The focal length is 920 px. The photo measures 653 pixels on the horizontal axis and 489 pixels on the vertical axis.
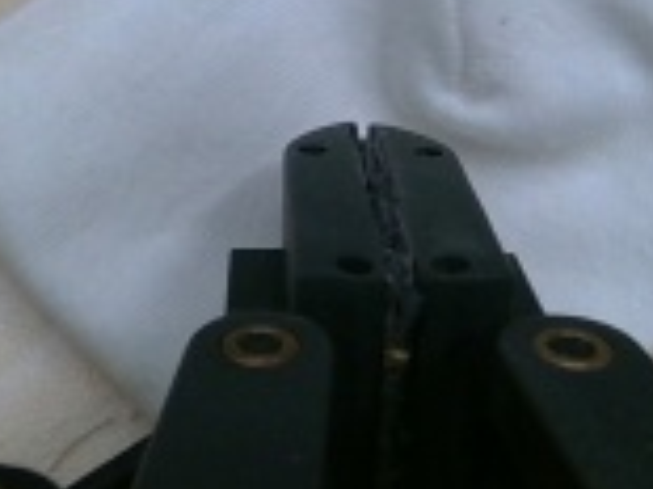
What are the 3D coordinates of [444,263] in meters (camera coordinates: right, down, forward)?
(0.010, 0.001, 0.077)

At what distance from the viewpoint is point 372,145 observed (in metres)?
0.092

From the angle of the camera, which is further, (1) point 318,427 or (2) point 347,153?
(2) point 347,153

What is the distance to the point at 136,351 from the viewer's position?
0.099 metres

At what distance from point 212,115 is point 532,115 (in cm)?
3.3

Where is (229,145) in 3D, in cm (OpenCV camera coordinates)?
(-1.0, -1.1, 9.7)

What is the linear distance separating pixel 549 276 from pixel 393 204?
22 mm

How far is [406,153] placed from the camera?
3.53 inches

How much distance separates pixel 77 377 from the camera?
4.31 inches

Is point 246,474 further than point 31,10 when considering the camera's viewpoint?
No

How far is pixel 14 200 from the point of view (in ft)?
0.331

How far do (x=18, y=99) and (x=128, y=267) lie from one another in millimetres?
21

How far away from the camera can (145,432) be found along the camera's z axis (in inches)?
4.11

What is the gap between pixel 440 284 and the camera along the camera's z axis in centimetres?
7.4

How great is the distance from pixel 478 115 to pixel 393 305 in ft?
0.093

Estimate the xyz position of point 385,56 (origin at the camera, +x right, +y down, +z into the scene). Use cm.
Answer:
(0.6, -2.0, 9.8)

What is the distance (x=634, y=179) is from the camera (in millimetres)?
95

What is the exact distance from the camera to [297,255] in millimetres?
76

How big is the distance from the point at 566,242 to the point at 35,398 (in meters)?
0.063

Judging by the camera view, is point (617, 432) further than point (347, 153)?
No

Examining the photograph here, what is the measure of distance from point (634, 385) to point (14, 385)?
0.239 feet
